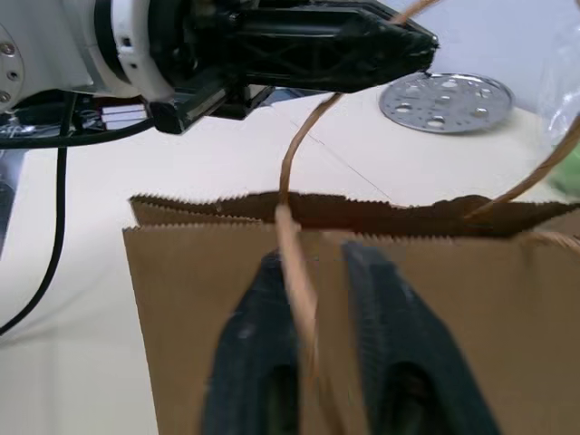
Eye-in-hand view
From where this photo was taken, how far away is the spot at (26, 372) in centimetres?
26.6 cm
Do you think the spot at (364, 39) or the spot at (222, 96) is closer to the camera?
the spot at (364, 39)
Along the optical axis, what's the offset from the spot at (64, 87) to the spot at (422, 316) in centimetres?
-7.9 cm
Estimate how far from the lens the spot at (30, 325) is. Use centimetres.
29.3 cm
